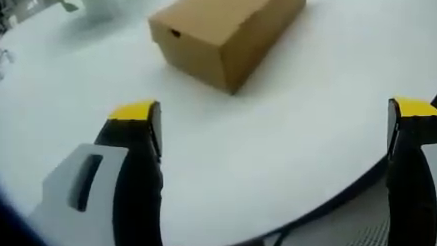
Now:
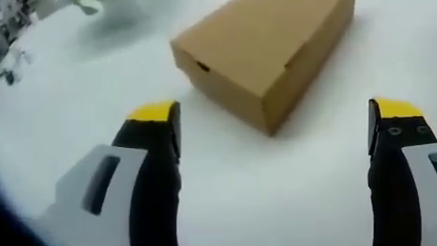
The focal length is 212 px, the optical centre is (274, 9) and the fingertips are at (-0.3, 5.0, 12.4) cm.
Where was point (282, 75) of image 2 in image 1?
[237, 31]
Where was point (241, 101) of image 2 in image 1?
[204, 63]
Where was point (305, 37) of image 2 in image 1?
[257, 7]
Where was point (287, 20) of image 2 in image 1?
out of view
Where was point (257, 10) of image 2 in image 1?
out of view
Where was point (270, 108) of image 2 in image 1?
[227, 59]
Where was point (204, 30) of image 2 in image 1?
[176, 7]
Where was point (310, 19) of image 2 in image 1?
out of view
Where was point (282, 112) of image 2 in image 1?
[241, 73]
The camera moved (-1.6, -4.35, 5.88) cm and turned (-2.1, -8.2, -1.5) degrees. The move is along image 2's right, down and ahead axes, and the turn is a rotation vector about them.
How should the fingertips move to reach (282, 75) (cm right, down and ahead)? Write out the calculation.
Match in image 1: (237, 31)
Lens distortion: small
With the camera's turn undone = (237, 31) rotated by (2.1, 8.2, 1.5) degrees = (267, 22)
Disparity in y = 22 - 75 = -53 px
Pixels from centre = 22 - 9 = 13 px
Depth = (focal length * move down - pixels from centre * move ahead) / disparity = (212 * (-4.35) - 13 * 5.88) / (-53) = (-922.2 - 76.44) / (-53) = -998.64 / (-53) = 18.8 cm
Right of the camera = (x - centre x) * depth / focal length = (282 - 274) * 18.8 / 212 = 0.7 cm
Down from the camera = (y - centre y) * depth / focal length = (75 - 9) * 18.8 / 212 = 5.9 cm
Offset = (right, down, depth) - fingertips = (0.7, 5.9, 18.8) - (-0.3, 5.0, 12.4) = (1.0, 0.9, 6.4) cm
Between the fingers? no
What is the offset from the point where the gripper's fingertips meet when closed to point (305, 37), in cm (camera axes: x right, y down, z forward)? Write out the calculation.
Match in image 1: (257, 7)
Lens distortion: small
With the camera's turn undone = (257, 7) rotated by (2.1, 8.2, 1.5) degrees = (288, -1)
Disparity in y = -1 - 37 = -38 px
Pixels from centre = -1 - 9 = -10 px
Depth = (focal length * move down - pixels from centre * move ahead) / disparity = (212 * (-4.35) - (-10) * 5.88) / (-38) = (-922.2 - (-58.8)) / (-38) = -863.4 / (-38) = 22.7 cm
Right of the camera = (x - centre x) * depth / focal length = (305 - 274) * 22.7 / 212 = 3.3 cm
Down from the camera = (y - centre y) * depth / focal length = (37 - 9) * 22.7 / 212 = 3.0 cm
Offset = (right, down, depth) - fingertips = (3.3, 3.0, 22.7) - (-0.3, 5.0, 12.4) = (3.6, -2.0, 10.3) cm
Between the fingers? no
